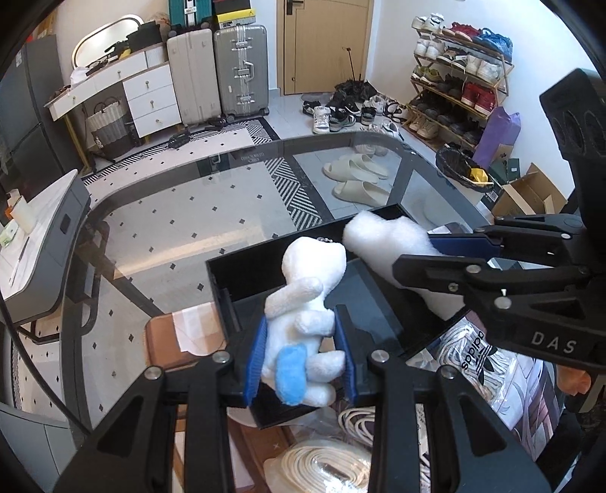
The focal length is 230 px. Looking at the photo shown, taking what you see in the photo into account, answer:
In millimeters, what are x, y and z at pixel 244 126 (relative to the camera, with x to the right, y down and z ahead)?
(-382, -845, 1372)

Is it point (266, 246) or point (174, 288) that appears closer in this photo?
point (266, 246)

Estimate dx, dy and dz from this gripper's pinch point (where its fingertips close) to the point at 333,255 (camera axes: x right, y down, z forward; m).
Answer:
(0.019, -0.033, 0.004)

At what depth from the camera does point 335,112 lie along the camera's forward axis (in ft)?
4.39

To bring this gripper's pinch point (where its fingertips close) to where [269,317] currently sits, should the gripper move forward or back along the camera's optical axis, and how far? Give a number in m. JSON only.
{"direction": "back", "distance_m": 0.023}

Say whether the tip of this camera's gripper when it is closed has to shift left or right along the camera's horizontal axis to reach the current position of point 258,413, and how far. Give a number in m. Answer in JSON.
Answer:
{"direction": "left", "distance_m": 0.023}

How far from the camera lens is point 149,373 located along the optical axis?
61 millimetres

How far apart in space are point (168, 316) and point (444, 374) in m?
0.23

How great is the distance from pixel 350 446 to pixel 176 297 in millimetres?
696

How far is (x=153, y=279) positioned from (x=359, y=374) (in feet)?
2.68

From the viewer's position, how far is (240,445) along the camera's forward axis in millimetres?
137

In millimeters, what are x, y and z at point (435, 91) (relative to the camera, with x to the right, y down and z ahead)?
(867, -1043, 1052)

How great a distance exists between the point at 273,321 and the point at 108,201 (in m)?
0.44

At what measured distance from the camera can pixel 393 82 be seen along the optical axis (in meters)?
1.56

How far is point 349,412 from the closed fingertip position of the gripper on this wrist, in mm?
98

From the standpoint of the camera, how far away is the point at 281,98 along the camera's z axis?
1753 millimetres

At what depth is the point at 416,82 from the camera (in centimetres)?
113.3

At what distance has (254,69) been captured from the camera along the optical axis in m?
1.16

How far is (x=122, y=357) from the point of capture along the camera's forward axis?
0.53 metres

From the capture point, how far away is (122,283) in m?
0.39

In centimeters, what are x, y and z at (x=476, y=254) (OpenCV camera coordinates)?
(10.7, 0.1, 11.3)

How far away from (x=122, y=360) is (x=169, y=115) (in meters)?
1.50

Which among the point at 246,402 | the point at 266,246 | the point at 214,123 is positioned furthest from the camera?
the point at 214,123

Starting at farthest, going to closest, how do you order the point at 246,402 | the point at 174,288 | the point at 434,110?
the point at 434,110 > the point at 174,288 > the point at 246,402

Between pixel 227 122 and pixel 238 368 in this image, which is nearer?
pixel 238 368

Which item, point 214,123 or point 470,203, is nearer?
point 470,203

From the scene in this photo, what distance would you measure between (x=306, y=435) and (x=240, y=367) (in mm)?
131
